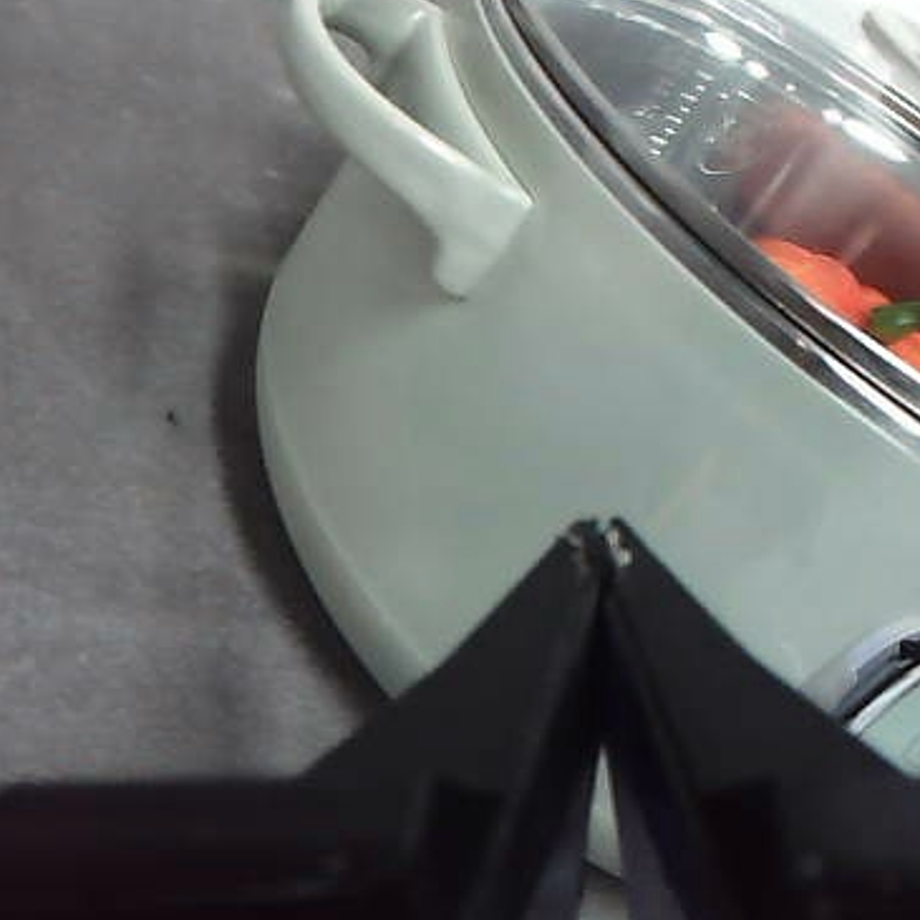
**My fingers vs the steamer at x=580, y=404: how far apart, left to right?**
left 0.3 centimeters

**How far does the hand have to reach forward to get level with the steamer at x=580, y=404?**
6.6 centimeters

